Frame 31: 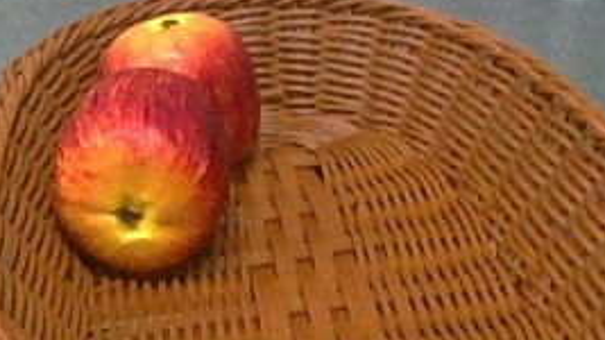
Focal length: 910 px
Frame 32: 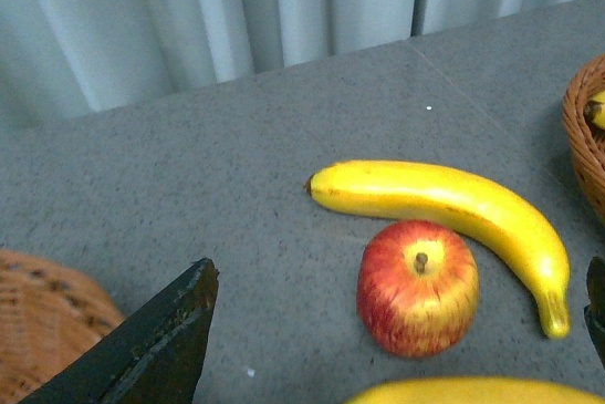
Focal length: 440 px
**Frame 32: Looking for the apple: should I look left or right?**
Right.

